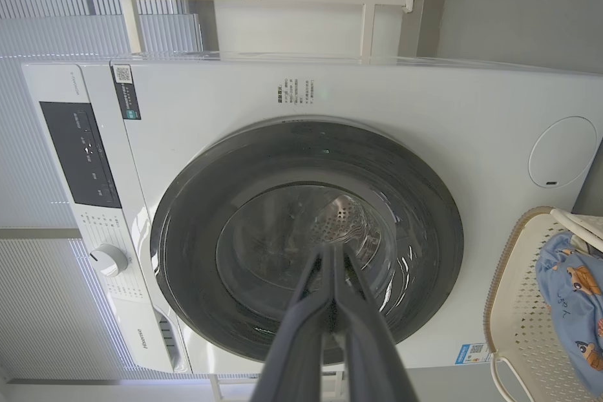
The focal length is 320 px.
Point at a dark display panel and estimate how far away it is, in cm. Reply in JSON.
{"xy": [79, 154], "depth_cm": 43.1}
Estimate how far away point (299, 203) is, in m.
0.515
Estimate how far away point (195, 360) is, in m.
0.616
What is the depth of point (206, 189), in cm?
41.0
